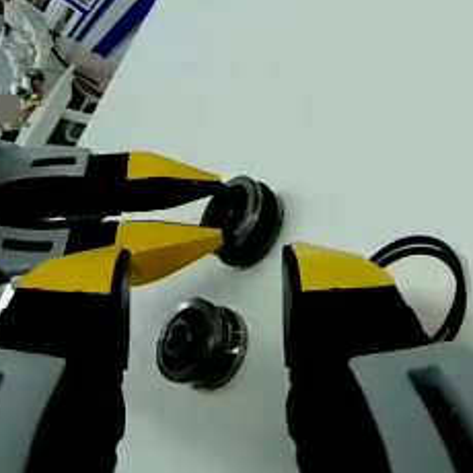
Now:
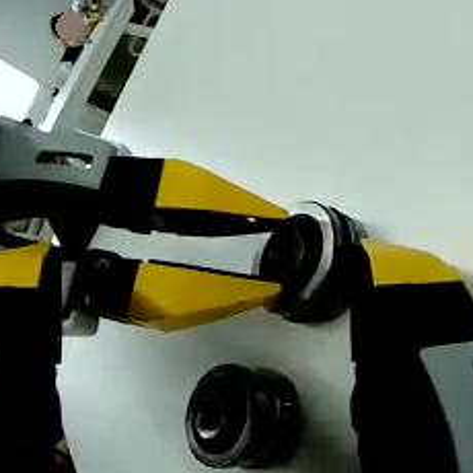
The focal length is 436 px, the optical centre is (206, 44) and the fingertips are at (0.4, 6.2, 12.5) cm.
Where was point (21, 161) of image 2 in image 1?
[19, 167]
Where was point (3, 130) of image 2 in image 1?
[1, 149]
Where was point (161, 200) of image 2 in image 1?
[130, 175]
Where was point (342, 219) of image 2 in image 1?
[265, 189]
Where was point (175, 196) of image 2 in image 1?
[144, 172]
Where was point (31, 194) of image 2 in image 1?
[30, 187]
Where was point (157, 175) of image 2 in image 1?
[125, 162]
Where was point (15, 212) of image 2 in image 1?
[17, 204]
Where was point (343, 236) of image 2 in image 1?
[265, 200]
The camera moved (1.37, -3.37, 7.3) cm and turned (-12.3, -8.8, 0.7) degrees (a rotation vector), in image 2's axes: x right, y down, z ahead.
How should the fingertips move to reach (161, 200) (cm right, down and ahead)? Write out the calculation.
In image 1: (130, 175)
Lens distortion: small
Without the rotation = (130, 175) rotated by (12.3, 8.8, -0.7) degrees = (201, 77)
Parallax in y = 77 - 200 = -123 px
Pixels from centre = 77 - 44 = 33 px
Depth = (focal length × move down - pixels from centre × move ahead) / parallax = (436 × (-3.37) - 33 × 7.3) / (-123) = (-1469.32 - 240.9) / (-123) = -1710.22 / (-123) = 13.9 cm
Right of the camera ≈ -1.5 cm
Down from the camera ≈ 5.2 cm
Offset = (right, down, depth) - fingertips = (-1.5, 5.2, 13.9) - (0.4, 6.2, 12.5) = (-1.9, -1.0, 1.4) cm
Between the fingers? maybe
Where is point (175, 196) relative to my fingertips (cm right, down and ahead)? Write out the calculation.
In image 1: (144, 172)
Lens distortion: small
Without the rotation = (144, 172) rotated by (12.3, 8.8, -0.7) degrees = (214, 74)
Parallax in y = 74 - 196 = -122 px
Pixels from centre = 74 - 44 = 30 px
Depth = (focal length × move down - pixels from centre × move ahead) / parallax = (436 × (-3.37) - 30 × 7.3) / (-122) = (-1469.32 - 219) / (-122) = -1688.32 / (-122) = 13.8 cm
Right of the camera ≈ -1.0 cm
Down from the camera ≈ 5.1 cm
Offset = (right, down, depth) - fingertips = (-1.0, 5.1, 13.8) - (0.4, 6.2, 12.5) = (-1.4, -1.1, 1.3) cm
Between the fingers? maybe
